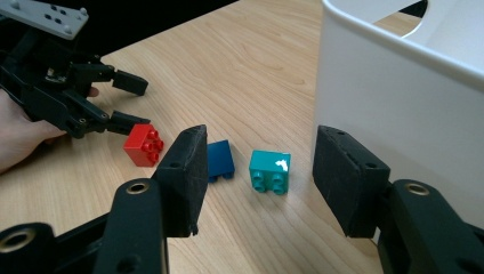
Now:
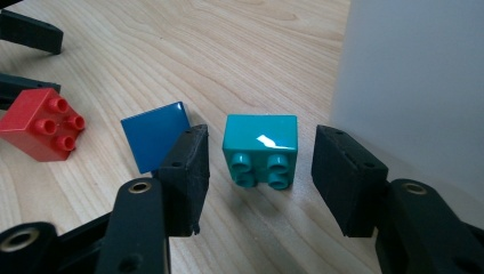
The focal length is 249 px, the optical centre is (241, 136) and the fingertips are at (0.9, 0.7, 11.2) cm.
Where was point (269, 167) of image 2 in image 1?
[273, 180]
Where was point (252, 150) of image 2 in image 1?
[264, 170]
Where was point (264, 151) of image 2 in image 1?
[271, 171]
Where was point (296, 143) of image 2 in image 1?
[288, 168]
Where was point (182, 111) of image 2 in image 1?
[227, 145]
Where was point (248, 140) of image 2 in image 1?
[262, 164]
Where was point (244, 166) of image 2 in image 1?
[260, 178]
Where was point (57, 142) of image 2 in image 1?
[151, 156]
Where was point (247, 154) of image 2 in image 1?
[261, 172]
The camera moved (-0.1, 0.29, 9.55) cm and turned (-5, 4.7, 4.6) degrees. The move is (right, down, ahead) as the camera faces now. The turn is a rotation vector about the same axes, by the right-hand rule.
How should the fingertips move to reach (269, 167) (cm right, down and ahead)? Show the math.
In image 1: (273, 180)
Lens distortion: small
Corrected for the turn = (273, 180) rotated by (5, -4.7, -4.6) degrees = (255, 156)
Shift in x = 255 - 269 = -14 px
Pixels from centre = 255 - 241 = 14 px
Depth = (focal length × move right - pixels from centre × move ahead) / shift = (249 × (-0.1) - 14 × 9.55) / (-14) = (-24.9 - 133.7) / (-14) = -158.6 / (-14) = 11.3 cm
Right of the camera = (x - centre x) × depth / focal length = (269 - 241) × 11.3 / 249 = 1.3 cm
Down from the camera = (y - centre y) × depth / focal length = (167 - 136) × 11.3 / 249 = 1.4 cm
Offset = (right, down, depth) - fingertips = (1.3, 1.4, 11.3) - (0.9, 0.7, 11.2) = (0.4, 0.7, 0.1) cm
Would closing now pinch that exact spot? yes
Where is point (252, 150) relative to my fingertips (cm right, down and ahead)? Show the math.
In image 1: (264, 170)
Lens distortion: small
Corrected for the turn = (264, 170) rotated by (5, -4.7, -4.6) degrees = (245, 147)
Shift in x = 245 - 252 = -7 px, too small to triangulate
Depth ≈ 10.4 cm
Right of the camera = (x - centre x) × depth / focal length = (252 - 241) × 10.4 / 249 = 0.5 cm
Down from the camera = (y - centre y) × depth / focal length = (150 - 136) × 10.4 / 249 = 0.6 cm
Offset = (right, down, depth) - fingertips = (0.5, 0.6, 10.4) - (0.9, 0.7, 11.2) = (-0.4, -0.1, -0.8) cm
Would closing now pinch that exact spot? yes
